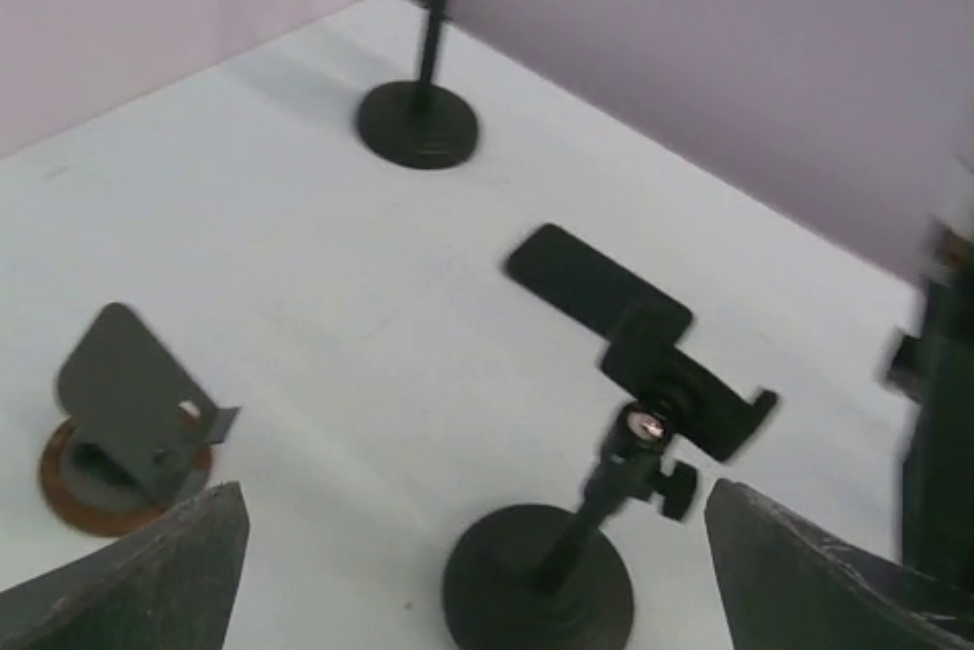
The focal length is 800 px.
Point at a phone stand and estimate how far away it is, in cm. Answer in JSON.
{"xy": [131, 454], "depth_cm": 39.9}
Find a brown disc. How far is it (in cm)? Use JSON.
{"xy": [72, 509], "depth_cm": 43.5}
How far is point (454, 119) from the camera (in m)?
0.713
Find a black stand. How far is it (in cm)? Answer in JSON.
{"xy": [417, 125], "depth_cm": 69.6}
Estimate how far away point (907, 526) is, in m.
0.192
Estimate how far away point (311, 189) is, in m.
0.640
